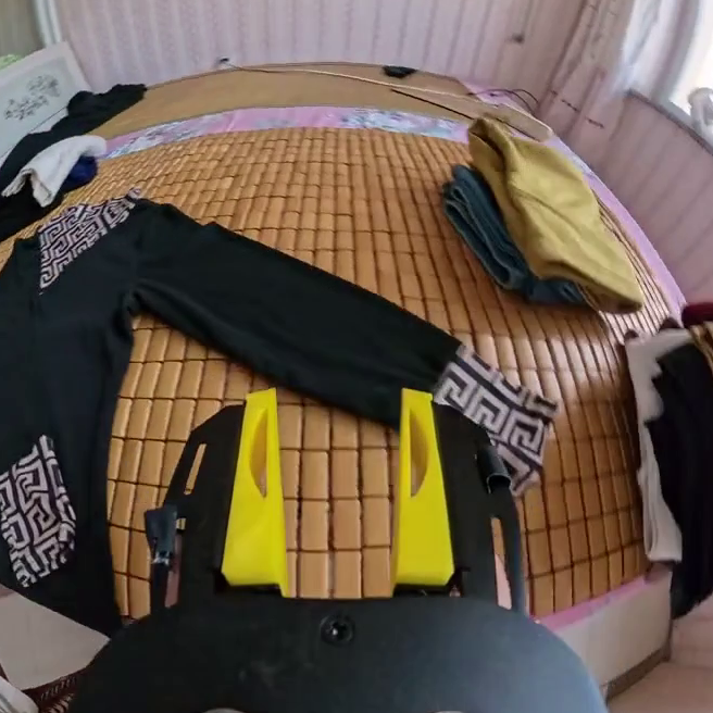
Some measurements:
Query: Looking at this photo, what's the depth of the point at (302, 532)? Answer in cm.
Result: 21.0cm
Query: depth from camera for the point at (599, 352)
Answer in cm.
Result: 34.0cm
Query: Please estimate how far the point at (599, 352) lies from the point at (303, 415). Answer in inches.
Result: 15.3in
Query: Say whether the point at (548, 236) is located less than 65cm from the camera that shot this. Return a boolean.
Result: true
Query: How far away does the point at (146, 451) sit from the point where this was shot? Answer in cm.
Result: 22.5cm
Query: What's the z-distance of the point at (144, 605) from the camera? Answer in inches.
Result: 6.2in
